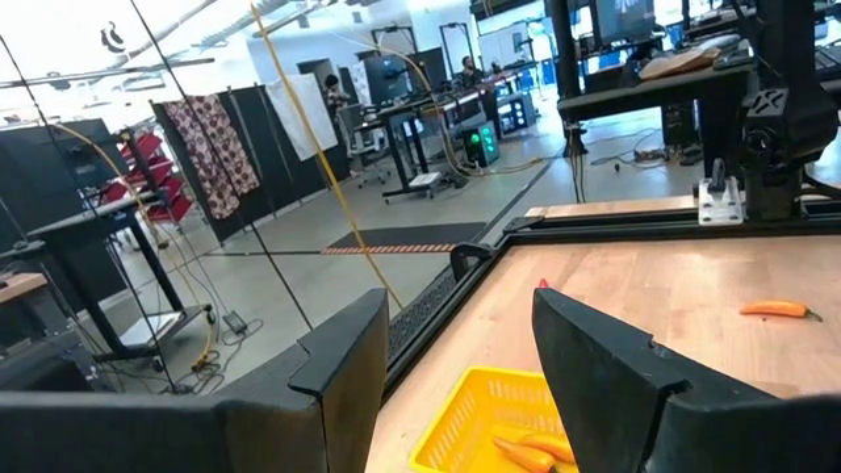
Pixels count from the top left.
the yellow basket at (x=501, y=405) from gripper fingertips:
0.293 m
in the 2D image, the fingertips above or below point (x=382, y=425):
above
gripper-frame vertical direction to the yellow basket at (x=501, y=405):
down
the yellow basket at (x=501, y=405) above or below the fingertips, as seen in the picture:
below
